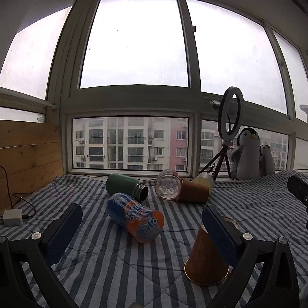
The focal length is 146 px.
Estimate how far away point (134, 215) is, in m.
0.239
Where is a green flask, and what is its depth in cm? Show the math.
Pixel: (126, 187)
Endpoints: (105, 183), (148, 192)
Size in the image = √((148 − 105)² + (192 − 183)²) = 44 px
Actual size ≈ 13.6 cm
Depth = focal length × actual size / size in the image = 146 × 13.6 / 44 = 45.1 cm
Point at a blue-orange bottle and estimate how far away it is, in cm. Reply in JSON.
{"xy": [136, 220], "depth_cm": 23.0}
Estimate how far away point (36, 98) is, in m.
0.481
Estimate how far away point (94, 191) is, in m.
0.476
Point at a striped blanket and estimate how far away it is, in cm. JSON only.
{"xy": [99, 256], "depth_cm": 19.5}
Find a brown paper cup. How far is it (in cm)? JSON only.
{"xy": [203, 263], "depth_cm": 13.8}
